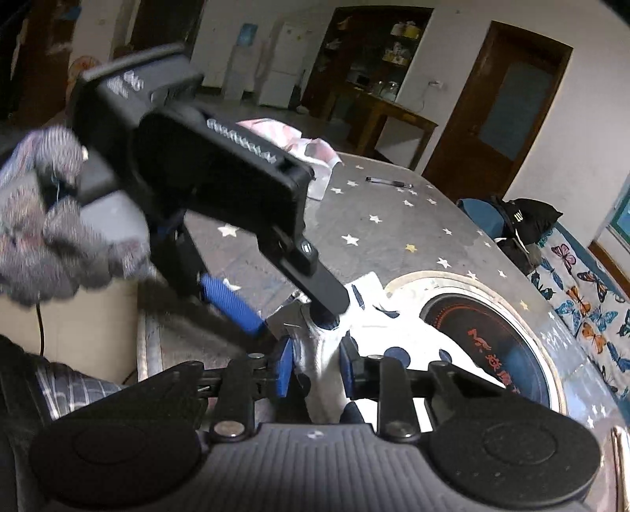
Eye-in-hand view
real distance the surface at column 242, row 83 to the surface at column 379, row 101: 2.68 metres
viewer distance to the surface at column 210, row 158: 0.11 metres
closer one (the surface at column 183, row 142, the surface at column 461, row 49): the surface at column 183, row 142
sensor-to-surface at column 379, row 101 distance: 2.05 metres
the surface at column 285, row 47 depth (from camera): 3.36 metres
the surface at column 242, row 83 to the surface at column 160, row 346 depth separation: 3.46 metres
spatial distance the surface at column 210, row 158 to the surface at column 461, row 49: 3.13 metres
